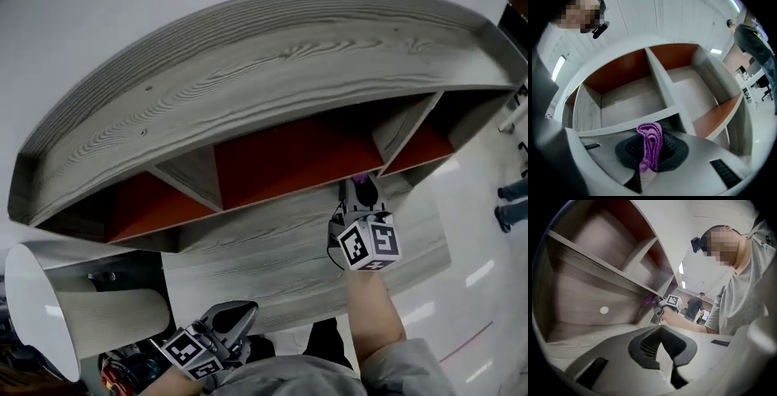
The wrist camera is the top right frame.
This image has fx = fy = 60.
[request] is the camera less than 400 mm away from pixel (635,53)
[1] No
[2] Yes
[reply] 2
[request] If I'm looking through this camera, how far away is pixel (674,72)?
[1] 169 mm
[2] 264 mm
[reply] 2
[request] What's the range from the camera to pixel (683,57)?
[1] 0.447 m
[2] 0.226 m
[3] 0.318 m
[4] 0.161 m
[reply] 2
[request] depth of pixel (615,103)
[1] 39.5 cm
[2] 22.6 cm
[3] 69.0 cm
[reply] 2
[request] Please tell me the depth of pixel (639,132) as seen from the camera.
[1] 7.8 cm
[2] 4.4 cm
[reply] 1
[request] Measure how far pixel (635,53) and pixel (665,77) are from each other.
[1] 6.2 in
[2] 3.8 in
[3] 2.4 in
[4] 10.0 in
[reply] 1
